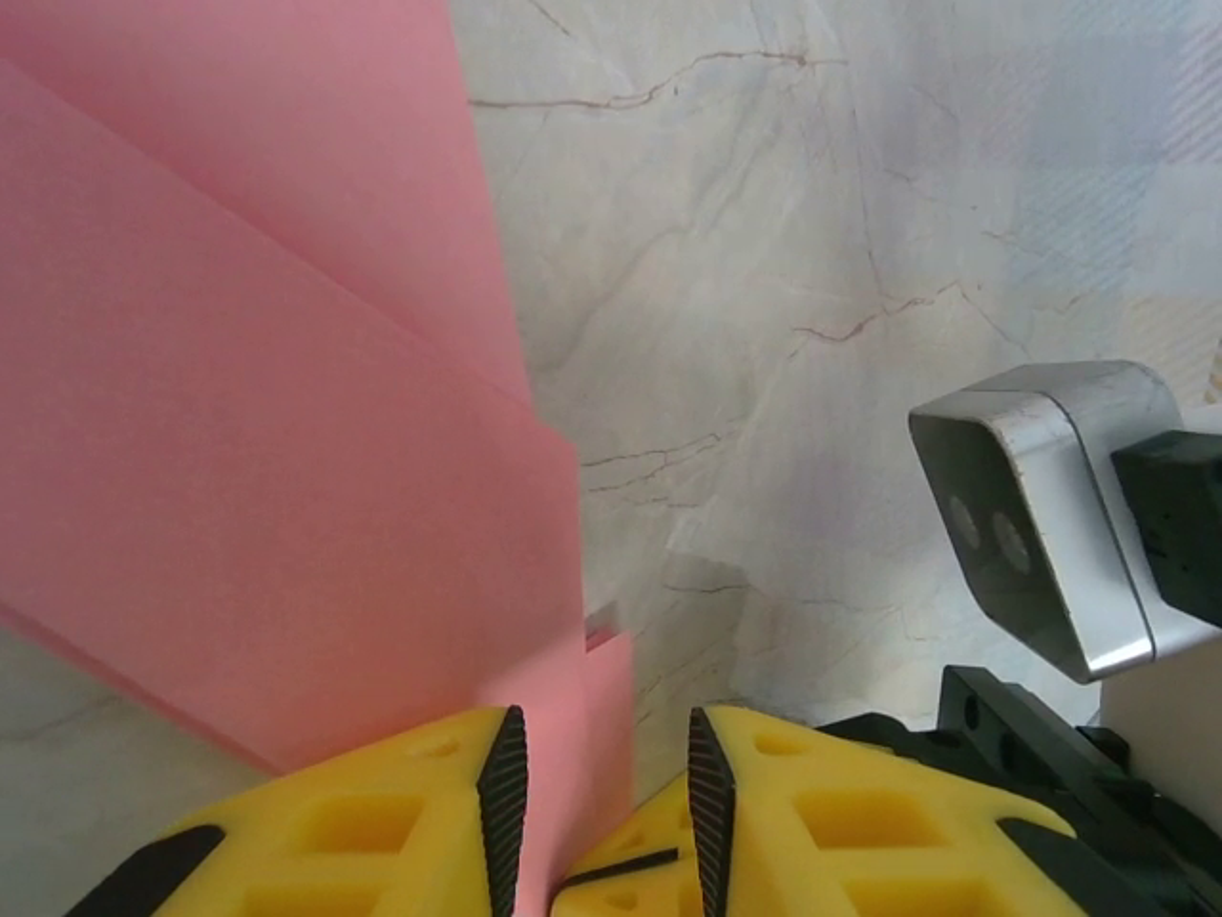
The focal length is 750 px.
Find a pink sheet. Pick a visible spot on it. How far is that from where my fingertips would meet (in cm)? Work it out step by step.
Where the fingertips would meet: pixel (606, 744), depth ≈ 9.3 cm
Pink sheet: pixel (291, 526), depth ≈ 8.1 cm
Forward = object depth - fingertip depth = 8.1 - 9.3 = -1.2 cm
Right of the fingertips ≈ -3.4 cm
Down from the fingertips ≈ -2.8 cm
Straight-line distance = √(forward² + right² + down²) = √((-1.2)² + (-3.4)² + (-2.8)²) = 4.6 cm
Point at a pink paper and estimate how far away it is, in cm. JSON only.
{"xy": [316, 115], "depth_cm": 7.3}
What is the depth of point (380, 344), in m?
0.083
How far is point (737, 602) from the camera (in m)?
0.147
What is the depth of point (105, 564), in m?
0.069
